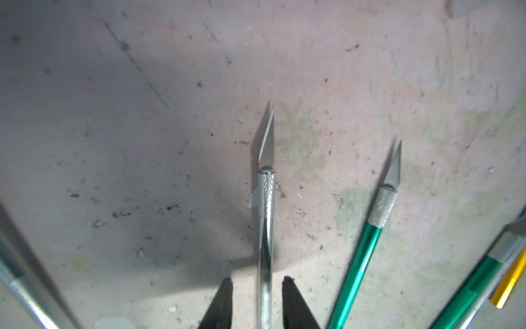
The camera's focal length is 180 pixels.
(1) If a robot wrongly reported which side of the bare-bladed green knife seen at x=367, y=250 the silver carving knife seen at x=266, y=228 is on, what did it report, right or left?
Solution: right
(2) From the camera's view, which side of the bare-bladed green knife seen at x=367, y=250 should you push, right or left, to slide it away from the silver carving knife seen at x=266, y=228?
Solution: left
